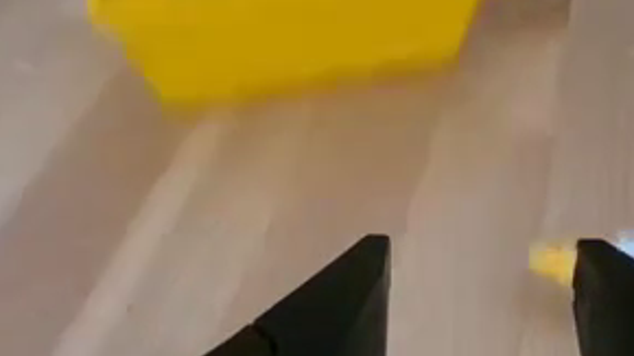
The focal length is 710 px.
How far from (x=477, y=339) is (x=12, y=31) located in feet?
0.823

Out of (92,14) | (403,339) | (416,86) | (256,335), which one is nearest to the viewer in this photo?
(256,335)

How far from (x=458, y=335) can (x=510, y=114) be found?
0.102 meters

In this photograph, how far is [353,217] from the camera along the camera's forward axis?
25.7 centimetres

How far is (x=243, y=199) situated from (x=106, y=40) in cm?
11.7

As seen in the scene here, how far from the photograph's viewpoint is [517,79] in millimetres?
296

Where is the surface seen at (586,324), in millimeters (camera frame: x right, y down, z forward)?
(37, 20, 94)

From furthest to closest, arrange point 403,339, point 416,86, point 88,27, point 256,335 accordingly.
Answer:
point 88,27, point 416,86, point 403,339, point 256,335

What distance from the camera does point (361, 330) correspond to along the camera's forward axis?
7.9 cm

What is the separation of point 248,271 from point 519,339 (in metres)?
0.093

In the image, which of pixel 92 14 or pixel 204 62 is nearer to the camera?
pixel 92 14

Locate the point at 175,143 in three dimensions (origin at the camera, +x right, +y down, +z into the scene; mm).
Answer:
(-54, -14, 287)

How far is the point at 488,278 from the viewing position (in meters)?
0.236

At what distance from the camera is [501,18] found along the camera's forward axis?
0.322 meters

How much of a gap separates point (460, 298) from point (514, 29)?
0.145 metres

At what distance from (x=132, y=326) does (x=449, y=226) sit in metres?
0.111

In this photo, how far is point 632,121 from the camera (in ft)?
0.905

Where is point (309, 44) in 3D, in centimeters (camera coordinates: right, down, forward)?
(-0.2, -5.2, 27.5)

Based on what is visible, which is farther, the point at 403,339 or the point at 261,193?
the point at 261,193

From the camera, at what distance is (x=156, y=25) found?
251 millimetres

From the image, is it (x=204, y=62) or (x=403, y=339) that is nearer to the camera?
(x=403, y=339)

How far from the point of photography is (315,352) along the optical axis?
0.227 feet

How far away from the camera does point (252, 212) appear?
263mm
